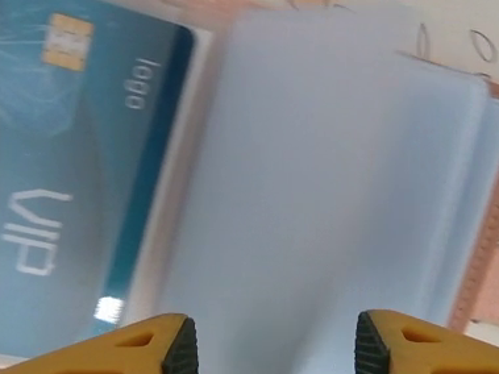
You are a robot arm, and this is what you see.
1. Using the camera on the wrist, should the hand be nudged up or down to point right at the teal credit card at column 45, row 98?
up
2. I'd like the distance from the camera to the teal credit card.
about 114 mm
3. Give the distance from the end effector fingertips to the card holder at column 464, row 281.
about 71 mm
4. How much lateral travel brings the tool tip in line with the teal credit card?
left by 51 mm
